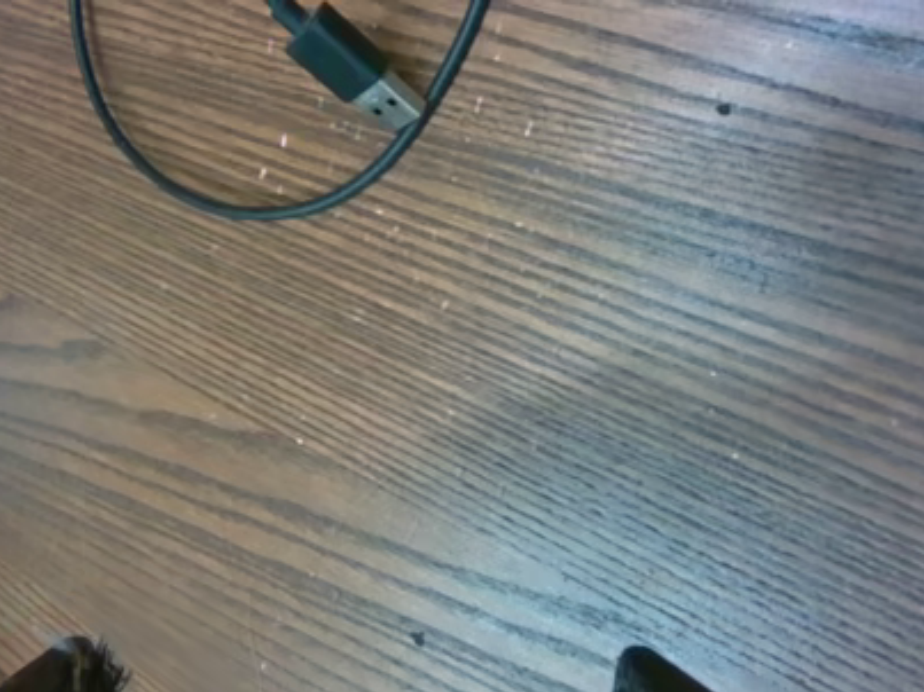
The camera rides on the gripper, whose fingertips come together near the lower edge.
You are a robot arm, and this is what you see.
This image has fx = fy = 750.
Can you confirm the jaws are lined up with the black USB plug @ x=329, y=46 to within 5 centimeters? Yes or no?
No.
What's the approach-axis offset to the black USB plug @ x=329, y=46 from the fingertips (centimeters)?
I'd say 9.8 centimeters.
